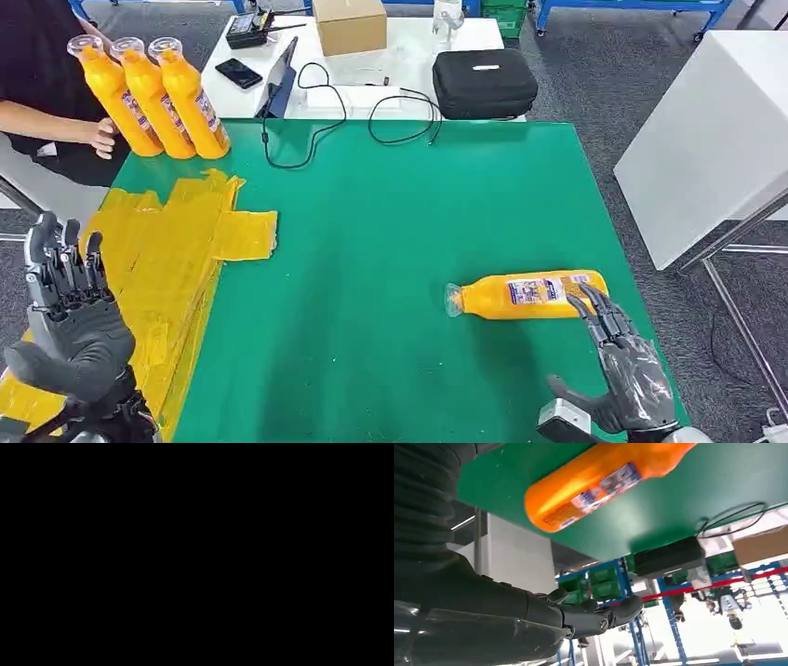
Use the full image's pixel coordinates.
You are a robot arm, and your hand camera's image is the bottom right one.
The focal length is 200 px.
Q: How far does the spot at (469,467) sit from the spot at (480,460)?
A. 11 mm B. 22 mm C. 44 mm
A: B
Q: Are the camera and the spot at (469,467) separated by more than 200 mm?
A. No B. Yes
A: B
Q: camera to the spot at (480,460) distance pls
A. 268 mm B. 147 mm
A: A
